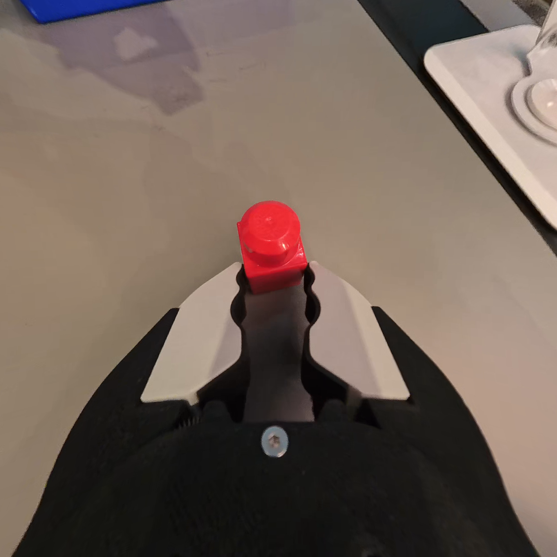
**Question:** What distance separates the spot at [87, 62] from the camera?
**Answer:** Relative to the camera, the spot at [87, 62] sits at a depth of 20.8 centimeters.

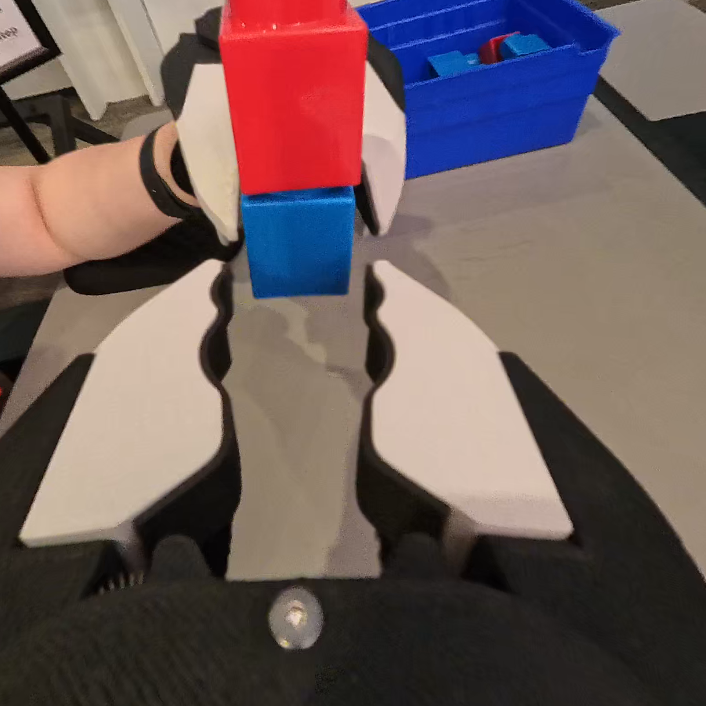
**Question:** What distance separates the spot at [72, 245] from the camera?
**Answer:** Relative to the camera, the spot at [72, 245] sits at a depth of 38.5 centimeters.

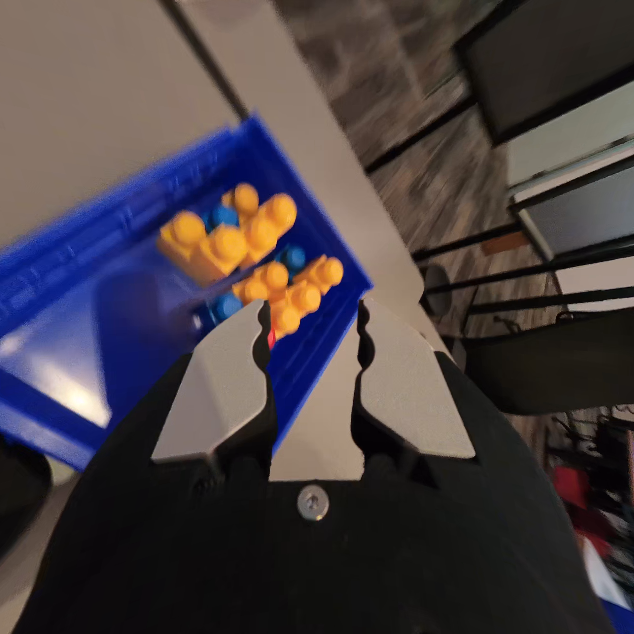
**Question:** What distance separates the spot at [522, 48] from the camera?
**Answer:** Relative to the camera, the spot at [522, 48] sits at a depth of 51.1 centimeters.

